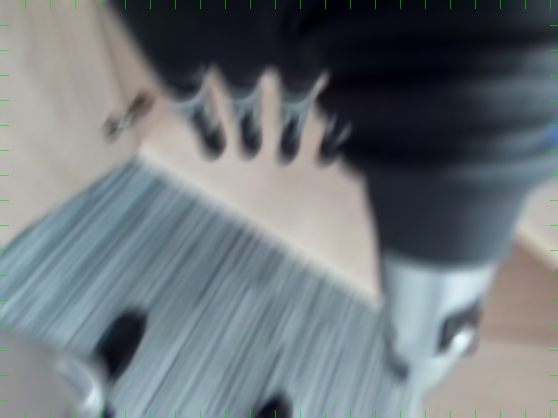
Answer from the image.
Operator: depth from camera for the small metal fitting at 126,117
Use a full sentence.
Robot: The small metal fitting at 126,117 lies at roughly 44.3 centimeters from the camera.
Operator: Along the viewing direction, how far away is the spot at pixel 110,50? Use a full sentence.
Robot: From the lens, the spot at pixel 110,50 is about 32.2 centimeters away.
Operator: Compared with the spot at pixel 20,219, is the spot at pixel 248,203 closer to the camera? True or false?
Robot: False.
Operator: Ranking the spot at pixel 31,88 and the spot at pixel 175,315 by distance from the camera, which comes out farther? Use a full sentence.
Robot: Ranking the spot at pixel 31,88 and the spot at pixel 175,315 by depth, the farther comes out as the spot at pixel 175,315.
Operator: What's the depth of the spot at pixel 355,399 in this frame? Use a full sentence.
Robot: The distance between the lens and the spot at pixel 355,399 is 60.7 centimeters.
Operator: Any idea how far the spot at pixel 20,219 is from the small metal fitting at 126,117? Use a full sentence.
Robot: The distance from the spot at pixel 20,219 to the small metal fitting at 126,117 is 23.2 centimeters.
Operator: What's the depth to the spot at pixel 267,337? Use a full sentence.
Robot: The distance between the lens and the spot at pixel 267,337 is 58.2 centimeters.
